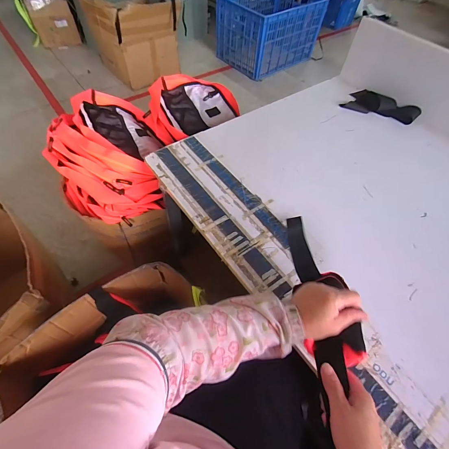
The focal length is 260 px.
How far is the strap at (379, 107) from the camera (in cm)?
90.8
